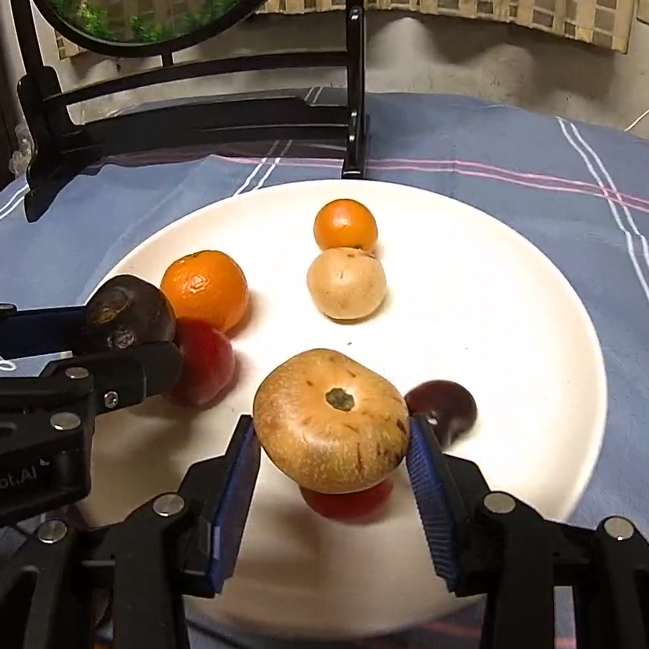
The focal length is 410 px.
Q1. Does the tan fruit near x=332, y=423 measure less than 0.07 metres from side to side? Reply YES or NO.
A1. YES

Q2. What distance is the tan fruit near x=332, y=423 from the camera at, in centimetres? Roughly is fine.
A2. Close to 10 centimetres.

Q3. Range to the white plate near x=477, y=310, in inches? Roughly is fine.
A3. About 8 inches.

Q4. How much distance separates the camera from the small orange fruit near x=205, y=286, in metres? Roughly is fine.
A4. Approximately 0.19 metres.

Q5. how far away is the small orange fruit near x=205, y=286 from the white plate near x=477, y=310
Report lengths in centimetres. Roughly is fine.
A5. They're about 14 centimetres apart.

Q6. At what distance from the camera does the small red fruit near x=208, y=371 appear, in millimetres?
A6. The camera is 166 millimetres from the small red fruit near x=208, y=371.

